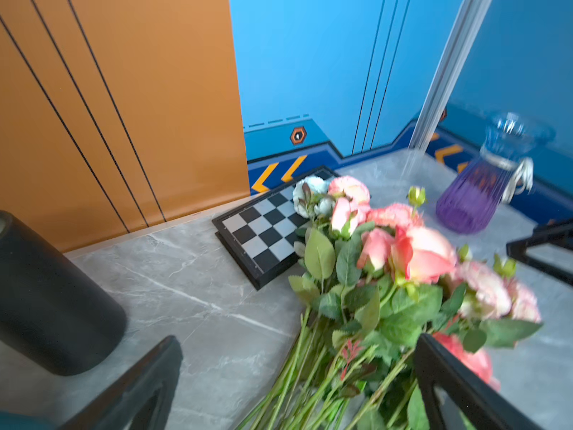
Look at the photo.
Prompt: How far is it, along the gripper's heading, from the fingertips to the blooms @ (420, 253)? Report lengths in m.
Response: about 0.152 m

Prompt: Looking at this frame, should the TCP go left to align with the blooms @ (420, 253)?
Response: no

